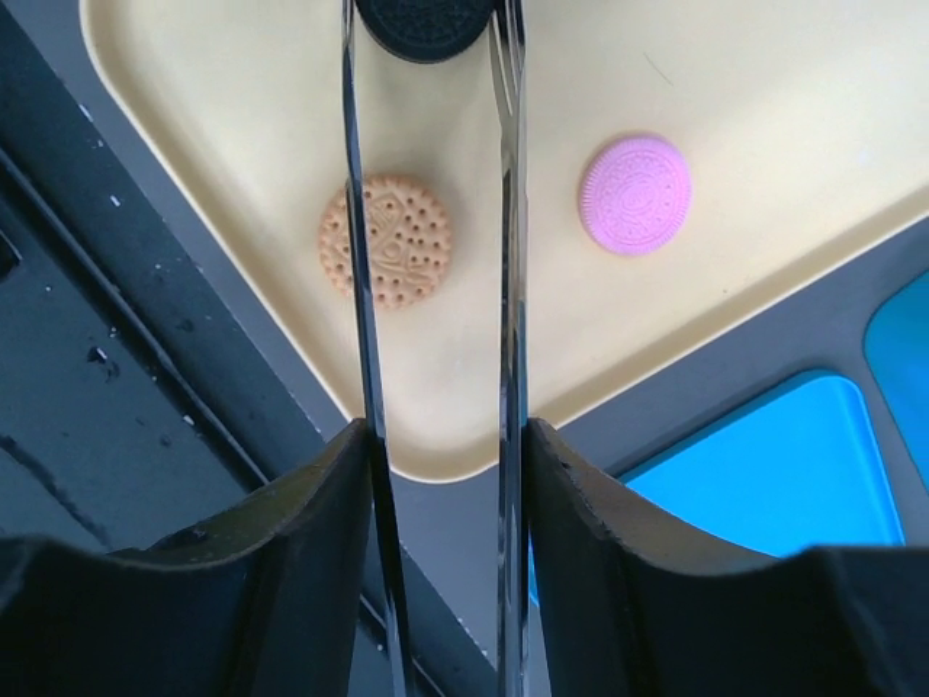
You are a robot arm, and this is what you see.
If the arm swaps the places of the pink cookie seen at (636, 182) and the black cookie seen at (421, 29), which way does the black cookie seen at (421, 29) travel in the image, right or left?
=> Right.
Looking from the camera, on which side of the pink cookie seen at (636, 182) would you find the black cookie seen at (421, 29), left or right?
=> Left.
If the photo is revealed on screen with an upward wipe, which of the black cookie seen at (421, 29) or the pink cookie seen at (636, 182) shows up first?
=> The pink cookie.
